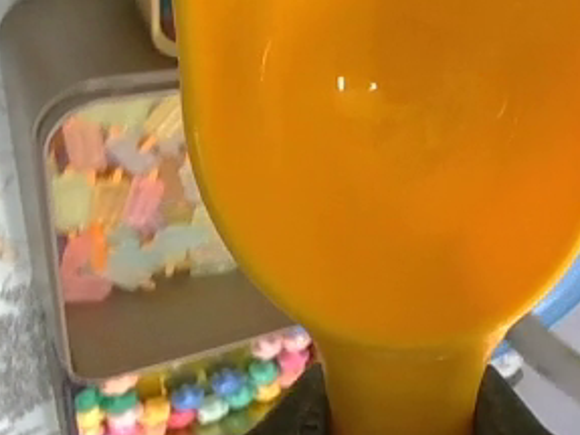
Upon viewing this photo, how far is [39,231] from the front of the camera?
32.5cm

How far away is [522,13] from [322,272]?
44 millimetres

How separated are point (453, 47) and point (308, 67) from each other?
0.78 inches

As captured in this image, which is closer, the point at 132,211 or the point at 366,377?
the point at 366,377

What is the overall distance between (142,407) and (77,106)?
30.3 cm

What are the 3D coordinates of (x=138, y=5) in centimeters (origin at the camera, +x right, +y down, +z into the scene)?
(-5.3, -7.6, 30.2)

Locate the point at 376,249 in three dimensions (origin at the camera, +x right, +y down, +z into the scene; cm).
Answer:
(1.2, 0.5, 11.0)

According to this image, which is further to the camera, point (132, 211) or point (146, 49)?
point (132, 211)

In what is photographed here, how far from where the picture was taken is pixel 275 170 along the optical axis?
4.34 inches

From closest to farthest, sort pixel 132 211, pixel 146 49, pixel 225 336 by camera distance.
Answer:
pixel 146 49 < pixel 132 211 < pixel 225 336

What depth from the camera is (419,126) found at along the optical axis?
0.359 feet

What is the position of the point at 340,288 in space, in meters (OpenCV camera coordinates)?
(0.007, 0.010, 0.109)

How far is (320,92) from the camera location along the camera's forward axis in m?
0.109

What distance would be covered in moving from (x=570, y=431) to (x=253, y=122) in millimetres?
804

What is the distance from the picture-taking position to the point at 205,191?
0.110 m

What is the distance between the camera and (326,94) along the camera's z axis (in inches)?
4.31

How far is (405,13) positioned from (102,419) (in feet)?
1.527

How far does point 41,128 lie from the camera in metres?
0.280

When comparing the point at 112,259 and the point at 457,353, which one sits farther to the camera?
the point at 112,259

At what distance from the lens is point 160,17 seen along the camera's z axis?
27.3 centimetres

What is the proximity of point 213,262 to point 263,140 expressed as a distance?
343 mm

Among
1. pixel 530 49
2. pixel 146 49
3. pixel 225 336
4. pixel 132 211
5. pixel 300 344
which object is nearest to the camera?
pixel 530 49

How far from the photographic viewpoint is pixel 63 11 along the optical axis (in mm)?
301
